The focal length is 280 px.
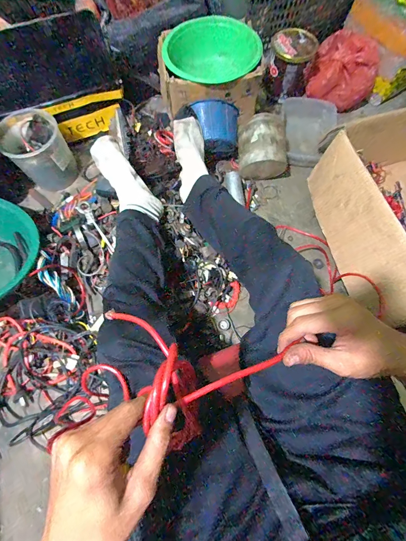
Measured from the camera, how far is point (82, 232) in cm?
73.8

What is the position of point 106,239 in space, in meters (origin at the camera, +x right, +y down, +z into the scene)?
(-0.263, -0.086, 0.753)

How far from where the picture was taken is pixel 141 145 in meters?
0.89

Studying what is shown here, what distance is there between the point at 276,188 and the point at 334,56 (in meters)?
0.48

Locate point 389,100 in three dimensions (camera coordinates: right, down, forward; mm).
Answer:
(637, -582, 944)

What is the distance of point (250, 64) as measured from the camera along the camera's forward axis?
0.78 meters

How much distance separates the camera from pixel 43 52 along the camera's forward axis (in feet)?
2.44

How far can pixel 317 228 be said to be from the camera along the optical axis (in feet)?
2.62

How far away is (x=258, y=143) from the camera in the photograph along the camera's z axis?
0.77 metres

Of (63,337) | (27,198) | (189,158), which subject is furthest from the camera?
(27,198)

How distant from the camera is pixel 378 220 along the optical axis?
0.60 metres

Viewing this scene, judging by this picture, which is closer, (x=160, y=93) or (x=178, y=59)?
(x=178, y=59)

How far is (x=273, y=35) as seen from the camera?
34.04 inches

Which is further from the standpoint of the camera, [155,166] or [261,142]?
[155,166]

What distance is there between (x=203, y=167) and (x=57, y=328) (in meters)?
0.56

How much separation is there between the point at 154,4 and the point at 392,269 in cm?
99.2

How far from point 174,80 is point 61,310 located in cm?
67.8

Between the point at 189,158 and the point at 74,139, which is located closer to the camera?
the point at 189,158

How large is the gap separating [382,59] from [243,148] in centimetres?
55.4

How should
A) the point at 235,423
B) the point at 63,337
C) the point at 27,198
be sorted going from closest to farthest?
the point at 235,423 → the point at 63,337 → the point at 27,198

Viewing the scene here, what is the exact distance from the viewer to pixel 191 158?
74.0cm

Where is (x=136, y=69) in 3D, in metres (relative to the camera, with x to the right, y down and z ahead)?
(-0.215, -0.649, 0.893)

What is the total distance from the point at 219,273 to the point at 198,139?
364 millimetres
